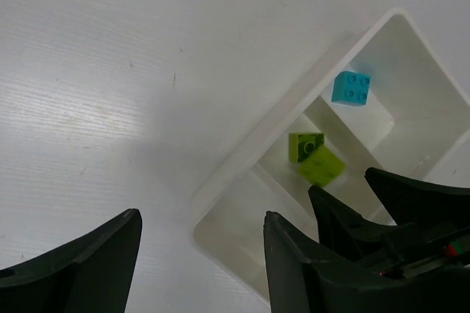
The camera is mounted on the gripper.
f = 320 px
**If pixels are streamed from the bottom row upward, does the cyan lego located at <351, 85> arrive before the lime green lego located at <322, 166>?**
No.

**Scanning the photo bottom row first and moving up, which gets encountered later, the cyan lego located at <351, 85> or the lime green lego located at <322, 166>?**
The cyan lego.

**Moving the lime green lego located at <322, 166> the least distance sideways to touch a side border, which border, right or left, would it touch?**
Right.

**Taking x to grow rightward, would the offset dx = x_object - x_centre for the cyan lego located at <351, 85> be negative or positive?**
Positive.

